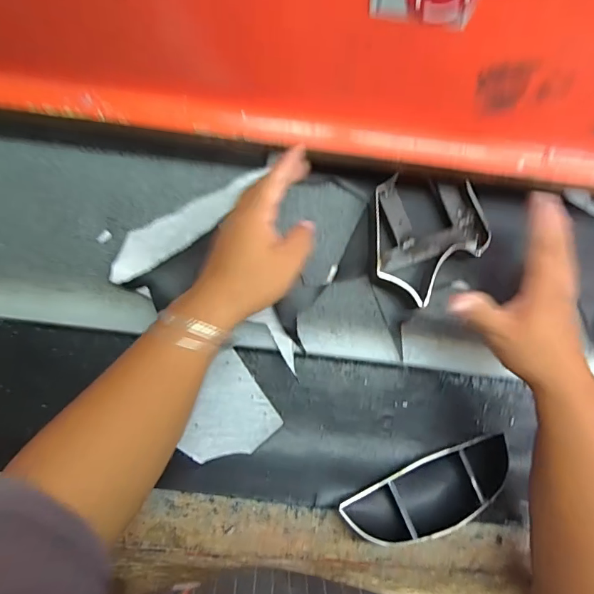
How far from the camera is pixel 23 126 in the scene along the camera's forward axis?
16.11 inches

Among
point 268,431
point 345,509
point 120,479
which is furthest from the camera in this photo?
point 268,431

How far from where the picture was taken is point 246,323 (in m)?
0.427

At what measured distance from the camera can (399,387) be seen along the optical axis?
1.500 feet

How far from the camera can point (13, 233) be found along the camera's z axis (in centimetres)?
40.6

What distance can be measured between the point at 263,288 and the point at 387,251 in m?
0.149

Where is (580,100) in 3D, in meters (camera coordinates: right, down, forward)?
(0.213, -0.148, 0.328)

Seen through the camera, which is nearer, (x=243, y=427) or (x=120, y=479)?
(x=120, y=479)

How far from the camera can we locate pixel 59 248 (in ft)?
1.351

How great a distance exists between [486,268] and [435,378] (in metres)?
0.131

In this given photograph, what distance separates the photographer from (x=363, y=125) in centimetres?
37.2

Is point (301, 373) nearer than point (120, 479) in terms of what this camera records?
No

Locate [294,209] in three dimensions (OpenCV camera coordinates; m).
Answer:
(-0.003, -0.090, 0.445)

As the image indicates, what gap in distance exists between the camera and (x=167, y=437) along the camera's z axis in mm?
320

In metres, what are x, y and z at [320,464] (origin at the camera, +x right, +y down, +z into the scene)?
(0.023, 0.165, 0.428)

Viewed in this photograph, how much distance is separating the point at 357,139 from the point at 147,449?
302 mm

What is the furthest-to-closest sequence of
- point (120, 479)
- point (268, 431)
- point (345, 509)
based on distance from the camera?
point (268, 431)
point (345, 509)
point (120, 479)

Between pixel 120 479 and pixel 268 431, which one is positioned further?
pixel 268 431

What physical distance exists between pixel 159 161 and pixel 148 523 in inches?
13.68

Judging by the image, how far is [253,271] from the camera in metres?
0.334

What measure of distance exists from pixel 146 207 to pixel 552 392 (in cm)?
39.6

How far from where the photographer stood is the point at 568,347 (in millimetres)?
351

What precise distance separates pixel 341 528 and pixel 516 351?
0.757 feet
